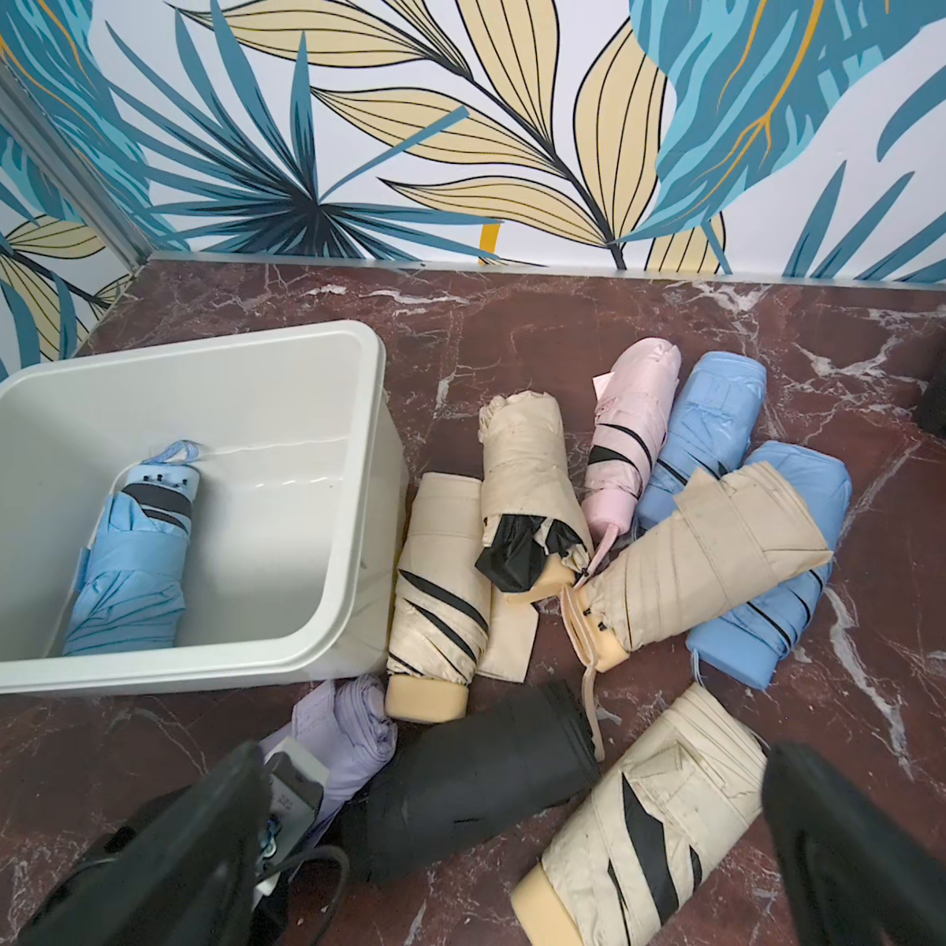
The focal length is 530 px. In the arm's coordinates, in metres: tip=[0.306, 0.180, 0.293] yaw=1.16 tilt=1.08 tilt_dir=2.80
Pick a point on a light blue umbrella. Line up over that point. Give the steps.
Light blue umbrella: at (130, 602)
Going straight down, the gripper lands at: (580, 837)
Gap right in the image: about -0.317 m
Gap up in the image: about 0.132 m
Image right, in the arm's axes = (cos(yaw), sin(yaw)) = (cos(1.16), sin(1.16)) = (0.399, 0.917)
Image up, in the arm's axes = (-sin(yaw), cos(yaw)) = (-0.917, 0.399)
Move = gap right * image right + gap up * image up = -0.317 * (0.399, 0.917) + 0.132 * (-0.917, 0.399) = (-0.248, -0.238) m
New position = tip + move = (0.306, 0.180) + (-0.248, -0.238) = (0.058, -0.058) m
Distance to move = sqrt((-0.248)^2 + (-0.238)^2) = 0.344 m
Lined up before moving (within 0.02 m)? 0.344 >= 0.02, so no
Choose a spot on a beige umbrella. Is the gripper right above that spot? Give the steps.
Beige umbrella: at (671, 806)
Going straight down, the gripper lands at: (580, 837)
Gap right in the image: about 0.051 m
Gap up in the image: about 0.013 m
Image right, in the arm's axes = (cos(yaw), sin(yaw)) = (cos(1.16), sin(1.16)) = (0.399, 0.917)
Image up, in the arm's axes = (-sin(yaw), cos(yaw)) = (-0.917, 0.399)
Move = gap right * image right + gap up * image up = 0.051 * (0.399, 0.917) + 0.013 * (-0.917, 0.399) = (0.008, 0.052) m
New position = tip + move = (0.306, 0.180) + (0.008, 0.052) = (0.314, 0.232) m
Distance to move = sqrt(0.008^2 + 0.052^2) = 0.053 m
Lined up (within 0.02 m)? 0.053 >= 0.02, so no
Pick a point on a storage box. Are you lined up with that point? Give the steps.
Storage box: at (277, 399)
Going straight down, the gripper lands at: (580, 837)
Gap right in the image: about -0.207 m
Gap up in the image: about 0.251 m
Image right, in the arm's axes = (cos(yaw), sin(yaw)) = (cos(1.16), sin(1.16)) = (0.399, 0.917)
Image up, in the arm's axes = (-sin(yaw), cos(yaw)) = (-0.917, 0.399)
Move = gap right * image right + gap up * image up = -0.207 * (0.399, 0.917) + 0.251 * (-0.917, 0.399) = (-0.313, -0.090) m
New position = tip + move = (0.306, 0.180) + (-0.313, -0.090) = (-0.007, 0.090) m
Distance to move = sqrt((-0.313)^2 + (-0.090)^2) = 0.326 m
Lined up (within 0.02 m)? 0.326 >= 0.02, so no
